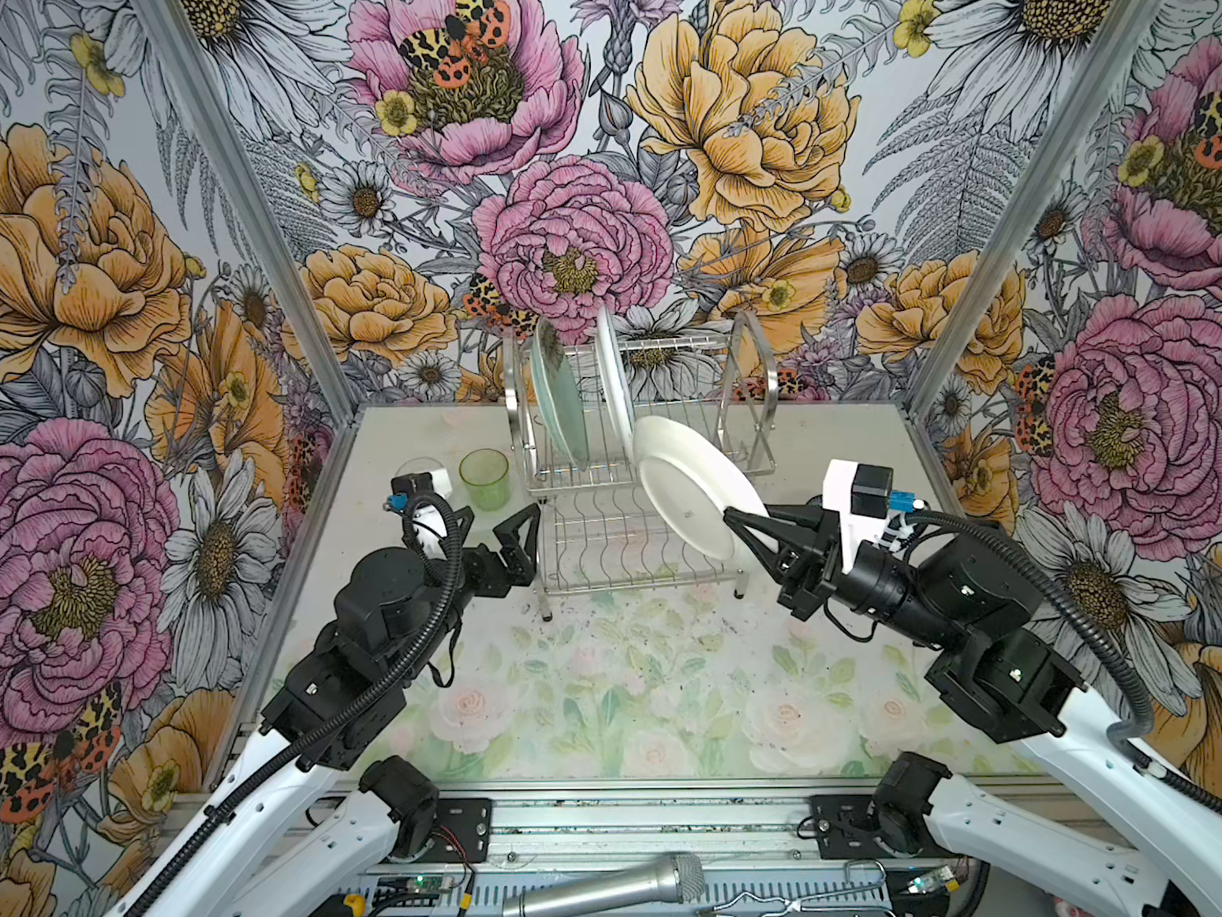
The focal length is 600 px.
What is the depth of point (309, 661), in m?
0.494
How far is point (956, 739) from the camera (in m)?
0.825
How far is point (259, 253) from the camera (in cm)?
96.5
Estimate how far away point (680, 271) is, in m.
1.048
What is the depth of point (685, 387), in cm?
122.9
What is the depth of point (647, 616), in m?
0.946
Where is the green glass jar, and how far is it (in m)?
(485, 472), 1.056 m
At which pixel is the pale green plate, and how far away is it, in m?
(557, 393), 0.846 m
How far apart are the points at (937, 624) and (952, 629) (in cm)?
1.1
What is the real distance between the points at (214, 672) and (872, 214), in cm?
121.9
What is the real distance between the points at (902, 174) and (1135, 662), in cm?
75.0
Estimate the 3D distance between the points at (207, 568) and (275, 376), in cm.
34.4
